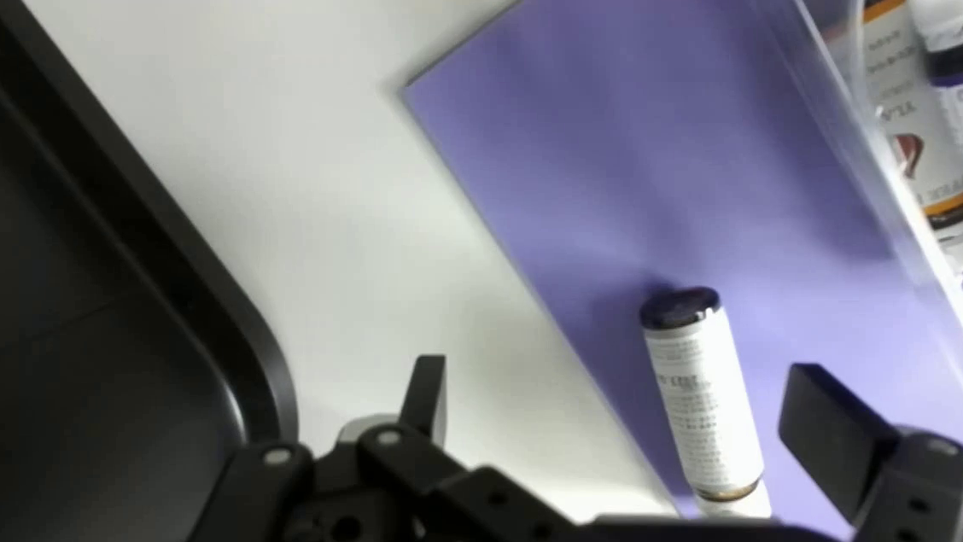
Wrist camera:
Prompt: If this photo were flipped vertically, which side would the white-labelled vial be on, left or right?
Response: right

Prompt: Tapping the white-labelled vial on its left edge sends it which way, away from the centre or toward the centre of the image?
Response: away from the centre

